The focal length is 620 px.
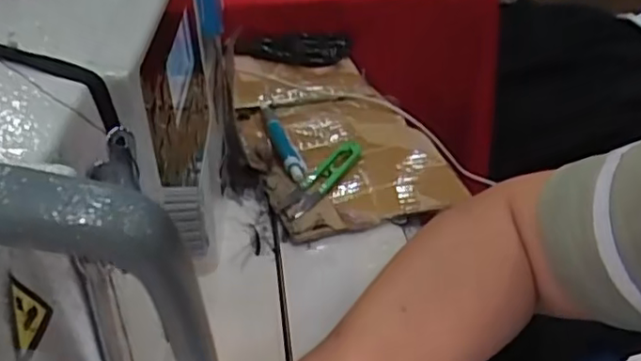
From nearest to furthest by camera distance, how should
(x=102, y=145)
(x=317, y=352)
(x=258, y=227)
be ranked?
(x=102, y=145), (x=317, y=352), (x=258, y=227)

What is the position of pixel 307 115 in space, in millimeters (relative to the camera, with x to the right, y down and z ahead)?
(-12, -61, 582)

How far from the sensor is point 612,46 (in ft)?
3.58

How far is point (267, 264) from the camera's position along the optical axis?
42.8cm

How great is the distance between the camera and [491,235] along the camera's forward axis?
35.8cm

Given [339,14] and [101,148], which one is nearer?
[101,148]

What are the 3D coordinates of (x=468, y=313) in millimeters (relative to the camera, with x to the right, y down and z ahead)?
(77, 69, 323)

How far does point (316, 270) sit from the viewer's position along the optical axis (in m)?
0.43

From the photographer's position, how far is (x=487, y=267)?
33.9 cm

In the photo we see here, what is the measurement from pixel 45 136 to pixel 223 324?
0.882 feet

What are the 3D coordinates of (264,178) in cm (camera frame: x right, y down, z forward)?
(-4.5, -0.2, 50.4)

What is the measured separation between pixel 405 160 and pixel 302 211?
10.9 centimetres

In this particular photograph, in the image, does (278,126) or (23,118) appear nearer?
(23,118)

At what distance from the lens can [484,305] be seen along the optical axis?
1.073ft

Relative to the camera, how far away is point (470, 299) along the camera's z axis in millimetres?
327

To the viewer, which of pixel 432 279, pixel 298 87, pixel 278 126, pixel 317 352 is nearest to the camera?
pixel 317 352

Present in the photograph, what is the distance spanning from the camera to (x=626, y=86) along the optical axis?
107.9 cm

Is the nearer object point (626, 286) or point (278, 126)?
point (626, 286)

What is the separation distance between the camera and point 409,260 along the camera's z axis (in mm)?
364

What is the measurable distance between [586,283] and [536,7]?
100.4 centimetres

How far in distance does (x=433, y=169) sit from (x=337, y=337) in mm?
232

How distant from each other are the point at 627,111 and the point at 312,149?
770 millimetres

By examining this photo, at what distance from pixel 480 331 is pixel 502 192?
0.10m
